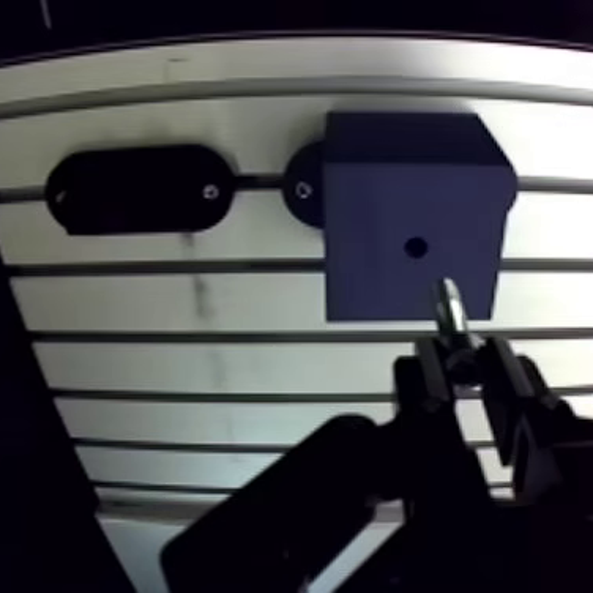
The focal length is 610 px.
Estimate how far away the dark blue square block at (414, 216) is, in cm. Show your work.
Real span ≈ 7.3 cm
Endpoints: (325, 216), (505, 216)
Span in the image = 505 - 325 = 180 px
Depth = focal length · real span / span in the image = 610 · 7.3 / 180 = 24.7 cm
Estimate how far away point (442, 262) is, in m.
0.251
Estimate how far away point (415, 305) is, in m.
0.262
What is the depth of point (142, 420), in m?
0.399
